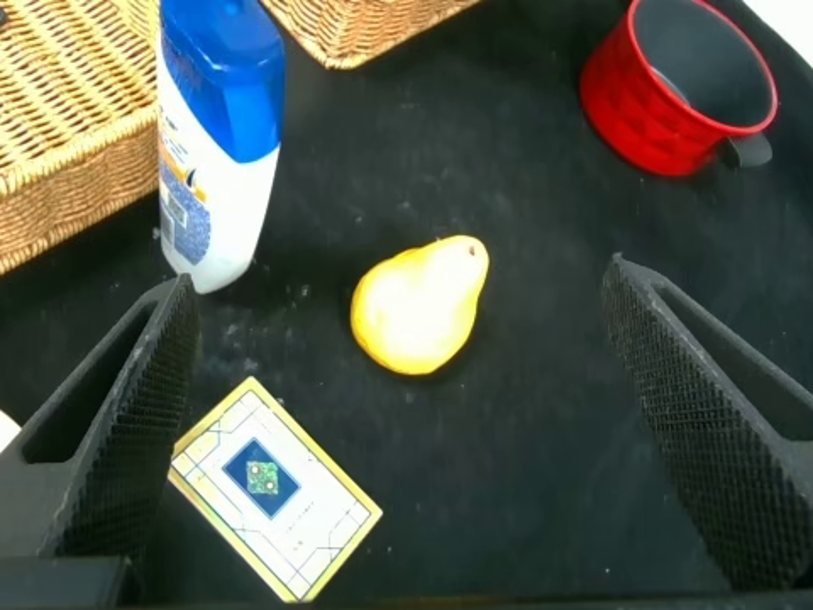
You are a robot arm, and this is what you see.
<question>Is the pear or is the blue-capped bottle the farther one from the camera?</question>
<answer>The pear.</answer>
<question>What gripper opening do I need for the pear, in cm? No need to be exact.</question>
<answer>6 cm.</answer>
